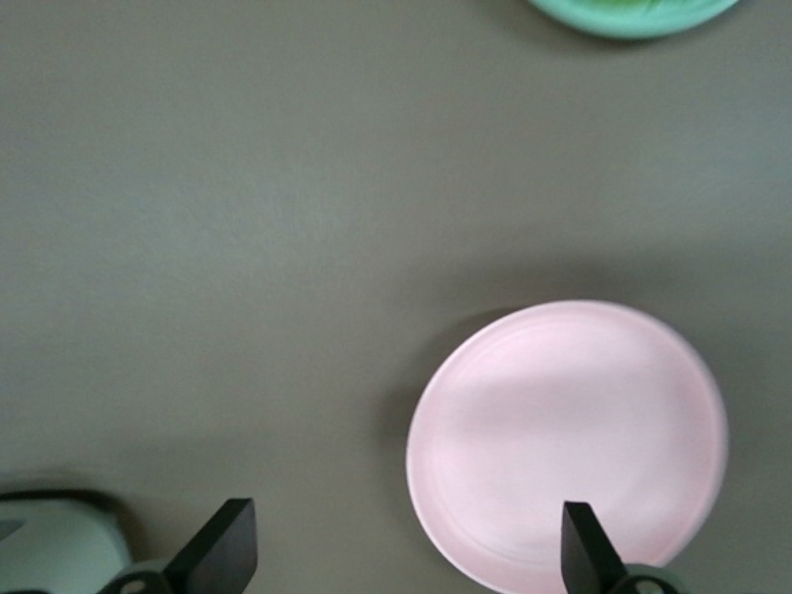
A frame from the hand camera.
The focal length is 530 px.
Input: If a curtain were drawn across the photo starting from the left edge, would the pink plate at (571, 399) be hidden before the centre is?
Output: no
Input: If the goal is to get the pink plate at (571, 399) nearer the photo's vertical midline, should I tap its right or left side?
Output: right
